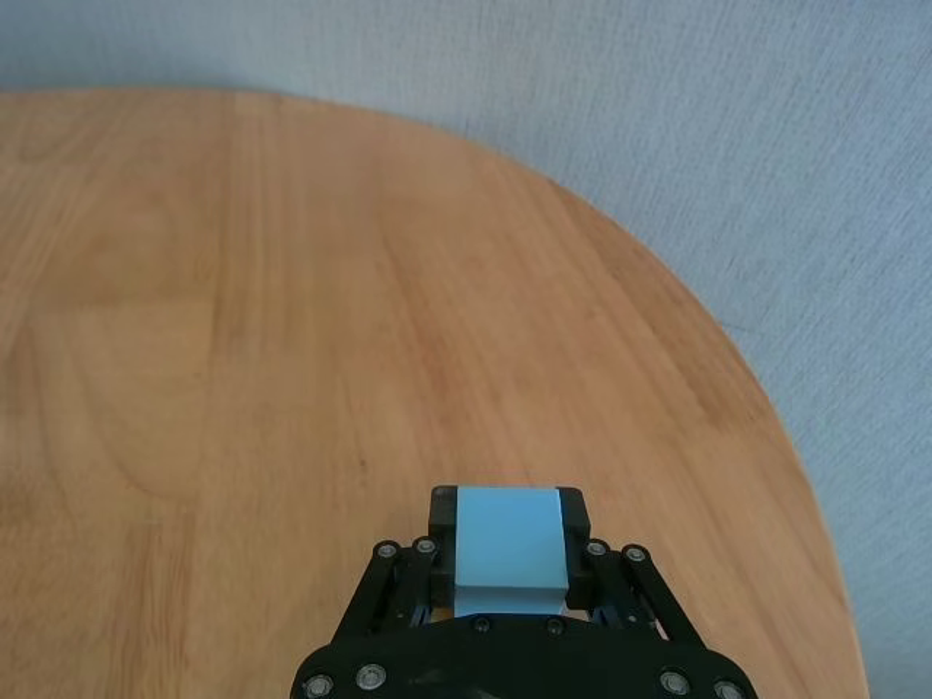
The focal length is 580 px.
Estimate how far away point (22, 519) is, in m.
0.179
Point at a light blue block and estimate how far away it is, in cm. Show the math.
Position in the image: (510, 527)
Opposite edges: (456, 551), (564, 551)
Apparent span = 564 - 456 = 108 px
Real span ≈ 2.7 cm
Distance from the camera = focal length * real span / apparent span = 580 * 2.7 / 108 = 14.5 cm
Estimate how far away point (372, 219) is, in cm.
31.8
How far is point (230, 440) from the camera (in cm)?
20.7
